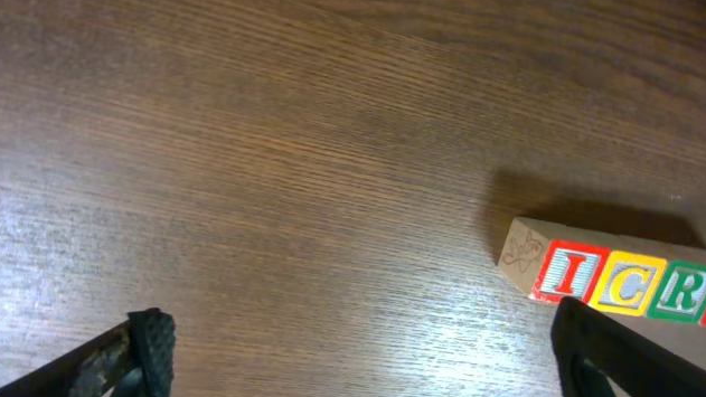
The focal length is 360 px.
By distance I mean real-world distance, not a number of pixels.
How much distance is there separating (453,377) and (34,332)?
0.711ft

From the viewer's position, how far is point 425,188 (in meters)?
0.173

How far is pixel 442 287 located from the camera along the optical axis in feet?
0.622

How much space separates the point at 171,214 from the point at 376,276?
101 millimetres

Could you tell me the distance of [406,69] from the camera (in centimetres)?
15.7

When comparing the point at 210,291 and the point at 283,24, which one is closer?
the point at 283,24

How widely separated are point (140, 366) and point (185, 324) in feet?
0.373

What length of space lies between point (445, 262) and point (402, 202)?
4.0cm

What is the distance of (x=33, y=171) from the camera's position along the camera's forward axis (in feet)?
0.498

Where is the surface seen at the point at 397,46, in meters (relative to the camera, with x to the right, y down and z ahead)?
(0.019, -0.065, 0.154)

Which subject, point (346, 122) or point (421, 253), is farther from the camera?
point (421, 253)

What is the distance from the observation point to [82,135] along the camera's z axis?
5.92 inches

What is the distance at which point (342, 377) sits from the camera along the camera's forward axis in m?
0.199

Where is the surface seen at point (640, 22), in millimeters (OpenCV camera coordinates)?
(129, -79, 162)

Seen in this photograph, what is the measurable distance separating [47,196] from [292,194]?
105 millimetres

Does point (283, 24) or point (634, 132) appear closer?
point (283, 24)

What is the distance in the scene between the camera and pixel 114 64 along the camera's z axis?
144 millimetres

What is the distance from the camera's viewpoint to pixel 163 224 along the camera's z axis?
6.47 inches

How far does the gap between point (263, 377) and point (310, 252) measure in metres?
0.077

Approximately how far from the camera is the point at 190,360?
0.608 ft

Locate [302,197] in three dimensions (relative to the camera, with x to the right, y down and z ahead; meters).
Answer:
(-0.023, -0.001, 0.168)
